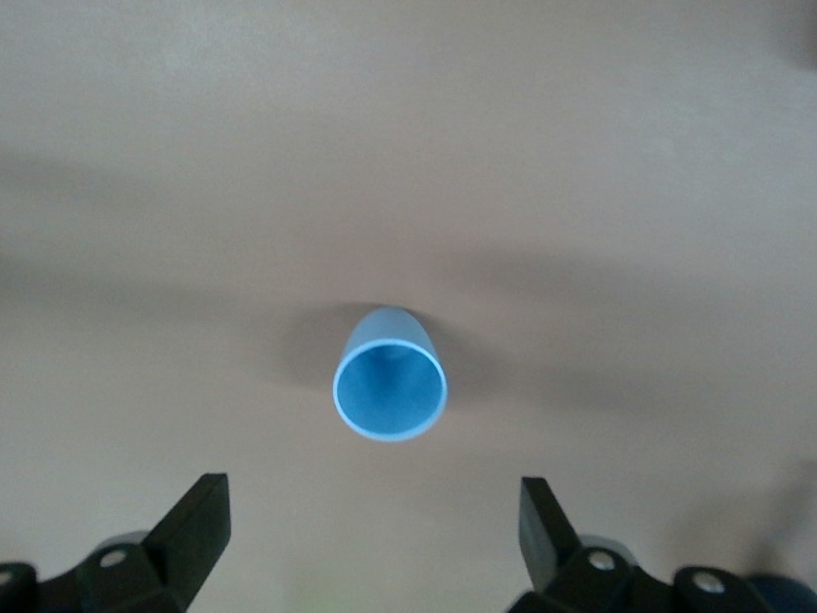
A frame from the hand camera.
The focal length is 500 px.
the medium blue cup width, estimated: 7.9 cm
